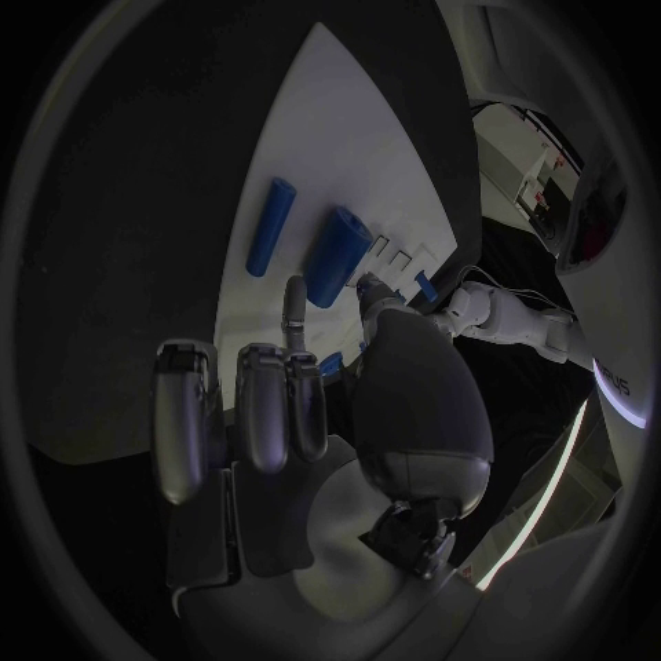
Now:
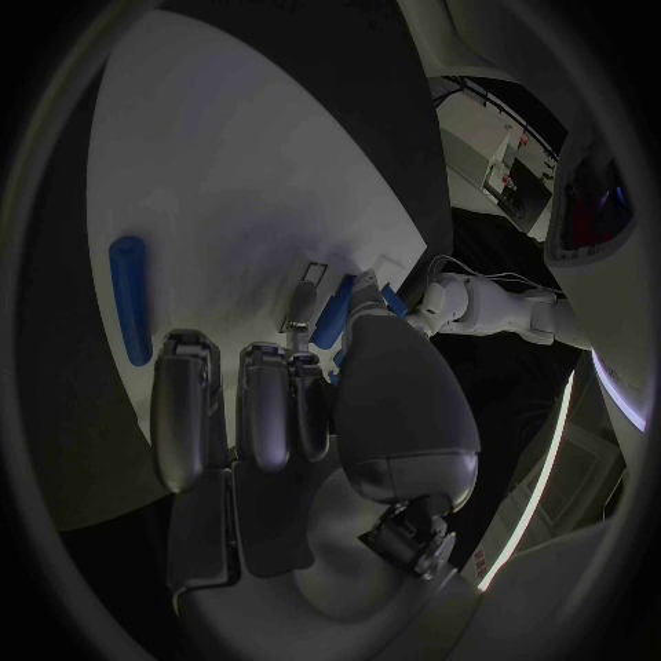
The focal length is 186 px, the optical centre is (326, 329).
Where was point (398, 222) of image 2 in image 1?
[438, 220]
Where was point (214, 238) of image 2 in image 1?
[325, 200]
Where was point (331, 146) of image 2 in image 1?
[404, 157]
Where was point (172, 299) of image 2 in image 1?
[284, 235]
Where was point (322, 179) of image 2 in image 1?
[395, 178]
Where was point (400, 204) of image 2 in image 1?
[441, 206]
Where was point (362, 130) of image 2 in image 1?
[424, 148]
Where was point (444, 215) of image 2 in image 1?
[475, 221]
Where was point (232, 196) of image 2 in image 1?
[343, 175]
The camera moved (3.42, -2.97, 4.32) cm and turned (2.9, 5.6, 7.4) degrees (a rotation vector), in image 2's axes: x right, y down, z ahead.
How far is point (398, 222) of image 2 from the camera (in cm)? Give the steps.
In image 1: (438, 220)
Lens distortion: too large to triangulate
Depth by eye: about 18.5 cm
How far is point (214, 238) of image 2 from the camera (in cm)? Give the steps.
In image 1: (325, 200)
Lens distortion: too large to triangulate
Depth by eye: about 7.8 cm
